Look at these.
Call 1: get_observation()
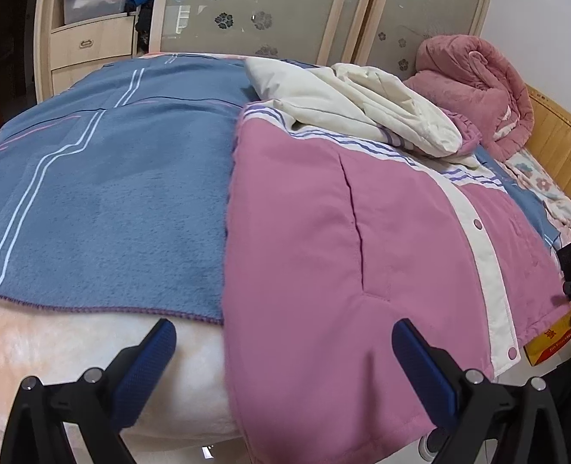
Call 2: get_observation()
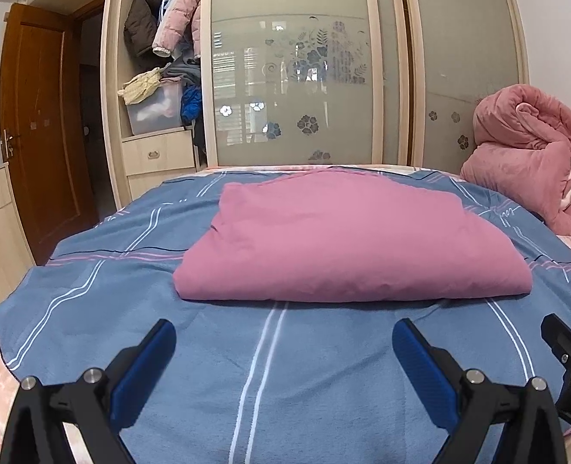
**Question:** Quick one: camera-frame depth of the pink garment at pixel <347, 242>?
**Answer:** From the look of it, the pink garment at pixel <347, 242> is 305 millimeters from the camera.

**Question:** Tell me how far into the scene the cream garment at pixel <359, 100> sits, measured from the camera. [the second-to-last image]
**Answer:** Looking through the camera, the cream garment at pixel <359, 100> is about 335 millimeters away.

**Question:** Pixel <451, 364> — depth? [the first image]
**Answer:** Pixel <451, 364> has a depth from the camera of 69 millimeters.

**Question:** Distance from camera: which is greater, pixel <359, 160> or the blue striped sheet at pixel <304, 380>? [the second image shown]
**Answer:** Between the blue striped sheet at pixel <304, 380> and pixel <359, 160>, the one that lies farther from the camera is pixel <359, 160>.

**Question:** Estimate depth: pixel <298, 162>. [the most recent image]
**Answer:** Relative to the camera, pixel <298, 162> sits at a depth of 1205 millimeters.

